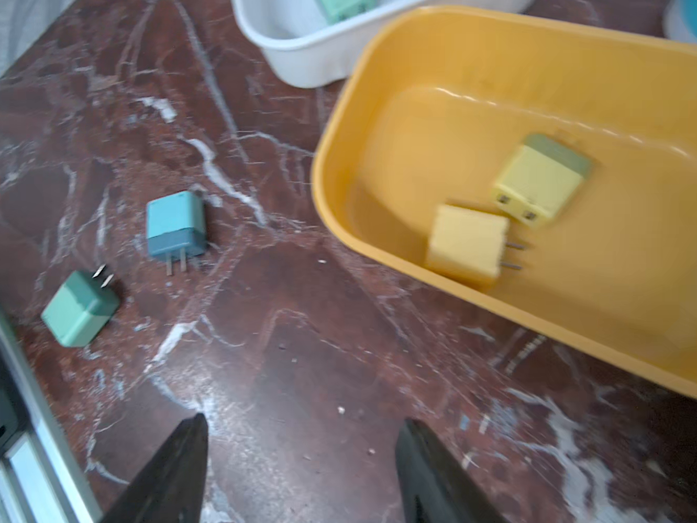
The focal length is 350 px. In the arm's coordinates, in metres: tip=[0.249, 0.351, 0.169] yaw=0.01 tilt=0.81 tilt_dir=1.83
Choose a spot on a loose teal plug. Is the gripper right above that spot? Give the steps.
Loose teal plug: pixel (175, 231)
Going straight down, the gripper lands at: (360, 386)
Error right in the image ≈ -0.136 m
Error up in the image ≈ 0.104 m
Image right, in the arm's axes = (cos(yaw), sin(yaw)) = (cos(0.01), sin(0.01)) = (1.000, 0.010)
Image up, in the arm's axes = (-sin(yaw), cos(yaw)) = (-0.010, 1.000)
Move = error right * image right + error up * image up = -0.136 * (1.000, 0.010) + 0.104 * (-0.010, 1.000) = (-0.137, 0.103) m
Target = tip + move = (0.249, 0.351) + (-0.137, 0.103) = (0.112, 0.454) m
Length of the move = sqrt((-0.137)^2 + 0.103^2) = 0.171 m
Lined up (within 0.02 m)? 0.171 >= 0.02, so no
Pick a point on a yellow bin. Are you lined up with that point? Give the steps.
Yellow bin: pixel (624, 297)
Going straight down, the gripper lands at: (360, 386)
Error right in the image ≈ 0.164 m
Error up in the image ≈ 0.051 m
Image right, in the arm's axes = (cos(yaw), sin(yaw)) = (cos(0.01), sin(0.01)) = (1.000, 0.010)
Image up, in the arm's axes = (-sin(yaw), cos(yaw)) = (-0.010, 1.000)
Move = error right * image right + error up * image up = 0.164 * (1.000, 0.010) + 0.051 * (-0.010, 1.000) = (0.163, 0.053) m
Target = tip + move = (0.249, 0.351) + (0.163, 0.053) = (0.412, 0.404) m
Length of the move = sqrt(0.163^2 + 0.053^2) = 0.171 m
Lined up (within 0.02 m)? 0.171 >= 0.02, so no
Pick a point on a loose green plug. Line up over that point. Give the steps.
Loose green plug: pixel (78, 307)
Going straight down, the gripper lands at: (360, 386)
Error right in the image ≈ -0.216 m
Error up in the image ≈ 0.051 m
Image right, in the arm's axes = (cos(yaw), sin(yaw)) = (cos(0.01), sin(0.01)) = (1.000, 0.010)
Image up, in the arm's axes = (-sin(yaw), cos(yaw)) = (-0.010, 1.000)
Move = error right * image right + error up * image up = -0.216 * (1.000, 0.010) + 0.051 * (-0.010, 1.000) = (-0.217, 0.049) m
Target = tip + move = (0.249, 0.351) + (-0.217, 0.049) = (0.032, 0.400) m
Length of the move = sqrt((-0.217)^2 + 0.049^2) = 0.222 m
Already lined up (within 0.02 m)? 0.222 >= 0.02, so no
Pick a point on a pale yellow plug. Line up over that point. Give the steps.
Pale yellow plug: pixel (467, 244)
Going straight down, the gripper lands at: (360, 386)
Error right in the image ≈ 0.073 m
Error up in the image ≈ 0.080 m
Image right, in the arm's axes = (cos(yaw), sin(yaw)) = (cos(0.01), sin(0.01)) = (1.000, 0.010)
Image up, in the arm's axes = (-sin(yaw), cos(yaw)) = (-0.010, 1.000)
Move = error right * image right + error up * image up = 0.073 * (1.000, 0.010) + 0.080 * (-0.010, 1.000) = (0.072, 0.081) m
Target = tip + move = (0.249, 0.351) + (0.072, 0.081) = (0.321, 0.432) m
Length of the move = sqrt(0.072^2 + 0.081^2) = 0.108 m
Already lined up (within 0.02 m)? 0.108 >= 0.02, so no
